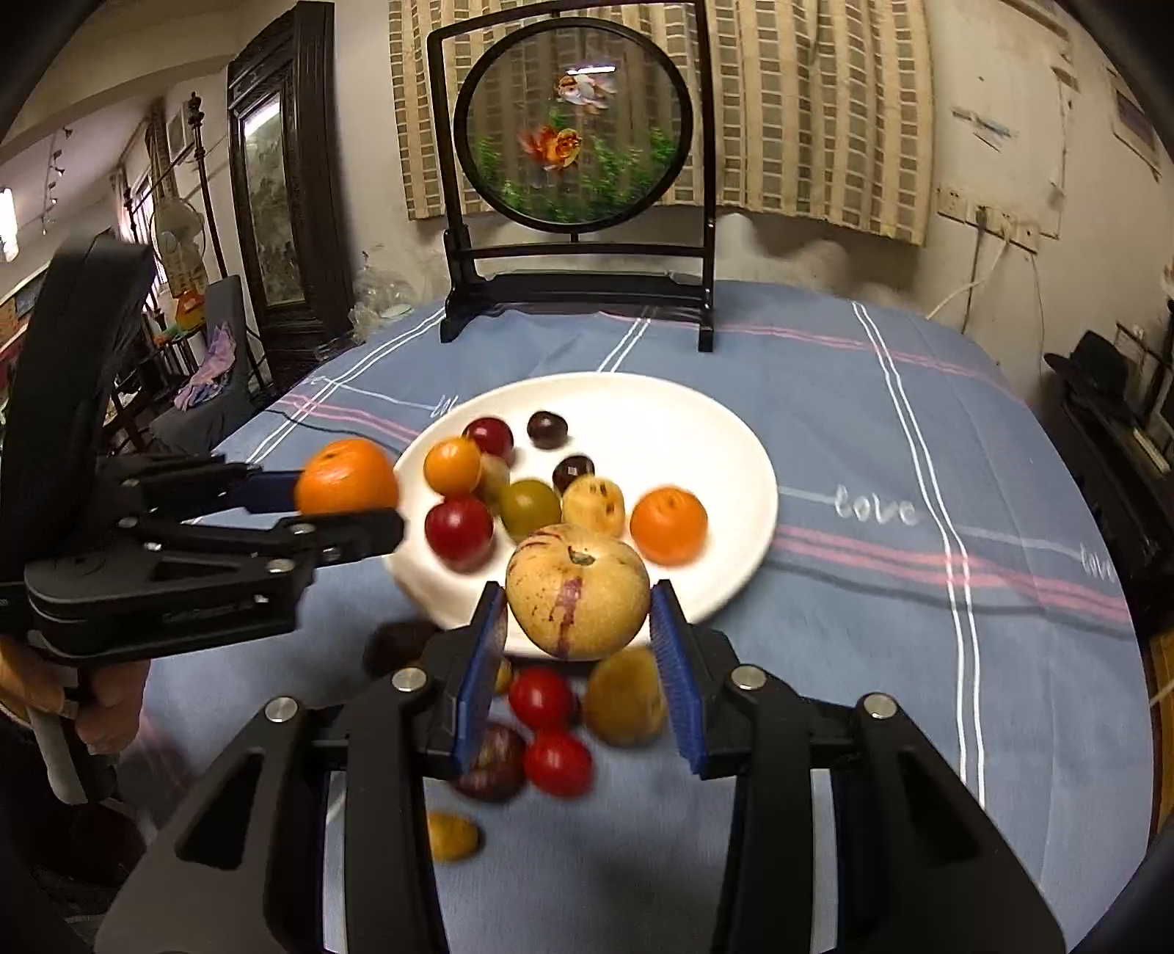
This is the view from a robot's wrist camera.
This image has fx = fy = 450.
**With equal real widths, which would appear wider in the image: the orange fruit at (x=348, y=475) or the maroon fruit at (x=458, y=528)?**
the orange fruit

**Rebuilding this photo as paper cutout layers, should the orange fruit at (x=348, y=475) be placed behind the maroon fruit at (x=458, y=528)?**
no

